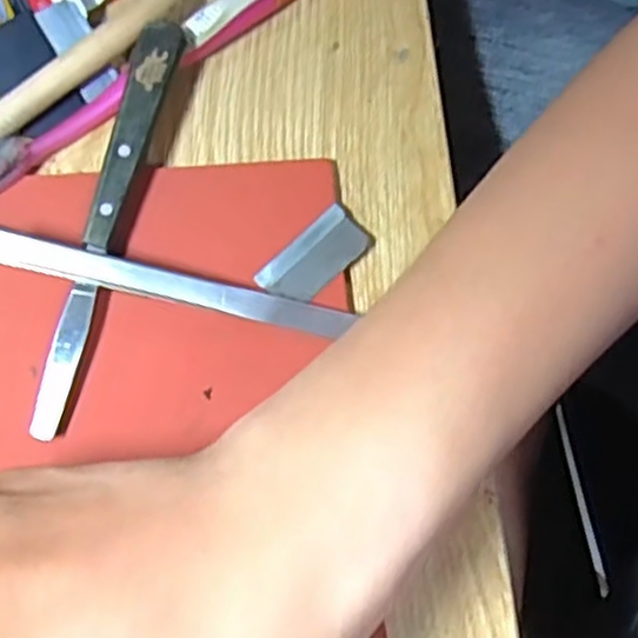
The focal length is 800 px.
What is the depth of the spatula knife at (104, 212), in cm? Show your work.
Edge pixels: (169, 20), (32, 437)
Real span parallel to the image plane: about 14.5 cm
Span in the image = sqrt((169 - 32)^2 + (437 - 20)^2) = 439 px
Distance = focal length * real span / span in the image = 800 * 14.5 / 439 = 26.4 cm
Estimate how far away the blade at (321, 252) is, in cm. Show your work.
Edge pixels: (270, 294), (354, 218)
Real span parallel to the image plane: about 3.8 cm
Span in the image = sqrt((354 - 270)^2 + (294 - 218)^2) = 113 px
Distance = focal length * real span / span in the image = 800 * 3.8 / 113 = 26.9 cm
